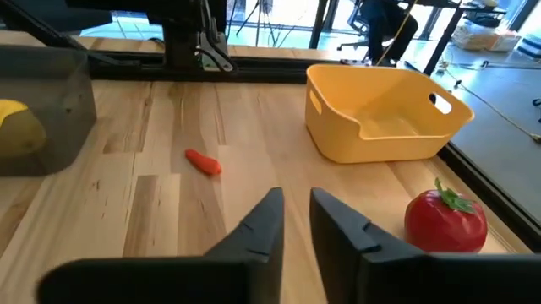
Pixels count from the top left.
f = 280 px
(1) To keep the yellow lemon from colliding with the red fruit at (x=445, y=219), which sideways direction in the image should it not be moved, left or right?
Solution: right
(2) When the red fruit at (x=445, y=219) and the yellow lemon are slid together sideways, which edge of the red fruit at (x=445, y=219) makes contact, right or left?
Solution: left
